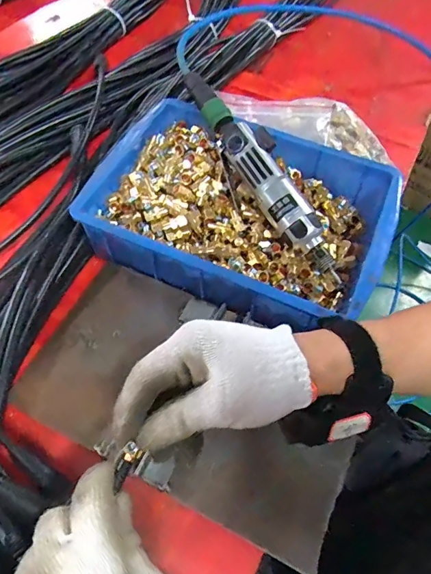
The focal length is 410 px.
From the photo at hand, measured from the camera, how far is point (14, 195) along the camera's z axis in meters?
0.511

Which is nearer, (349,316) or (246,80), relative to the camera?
(349,316)

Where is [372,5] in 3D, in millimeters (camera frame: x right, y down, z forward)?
(301, -541, 794)

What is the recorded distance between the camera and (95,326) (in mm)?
416

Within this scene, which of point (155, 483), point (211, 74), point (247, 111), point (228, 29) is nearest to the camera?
point (155, 483)

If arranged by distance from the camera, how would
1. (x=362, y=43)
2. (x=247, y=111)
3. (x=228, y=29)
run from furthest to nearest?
(x=228, y=29)
(x=362, y=43)
(x=247, y=111)

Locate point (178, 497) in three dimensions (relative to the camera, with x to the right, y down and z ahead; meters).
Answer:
(-0.031, 0.174, 0.342)

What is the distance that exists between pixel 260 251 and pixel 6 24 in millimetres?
650

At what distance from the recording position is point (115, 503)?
26.4 centimetres

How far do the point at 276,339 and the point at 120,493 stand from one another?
5.84 inches

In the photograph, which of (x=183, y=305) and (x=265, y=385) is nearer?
(x=265, y=385)

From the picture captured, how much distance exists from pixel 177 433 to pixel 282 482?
125mm

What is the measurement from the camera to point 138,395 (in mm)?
282

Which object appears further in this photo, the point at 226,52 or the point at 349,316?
the point at 226,52

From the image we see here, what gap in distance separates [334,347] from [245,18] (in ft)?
2.087

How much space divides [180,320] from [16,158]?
0.310 metres

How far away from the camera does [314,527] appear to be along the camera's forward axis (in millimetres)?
334

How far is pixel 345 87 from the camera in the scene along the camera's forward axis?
689 millimetres

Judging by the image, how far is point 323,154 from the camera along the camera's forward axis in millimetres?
464

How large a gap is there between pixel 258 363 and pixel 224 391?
30 millimetres

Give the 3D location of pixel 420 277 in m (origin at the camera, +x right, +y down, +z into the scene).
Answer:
(0.737, -0.033, 1.491)

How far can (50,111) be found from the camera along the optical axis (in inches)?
21.91

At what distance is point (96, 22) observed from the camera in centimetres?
65.2
